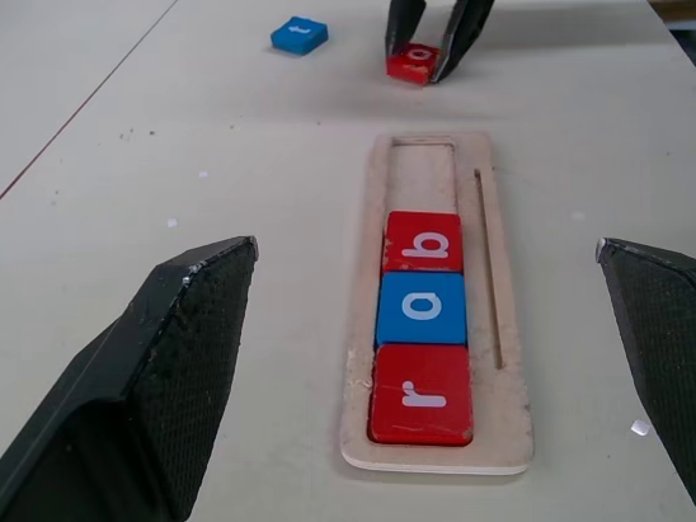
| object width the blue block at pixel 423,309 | 3.2 cm. |
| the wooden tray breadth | 6.2 cm. |
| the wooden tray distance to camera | 24.9 cm. |
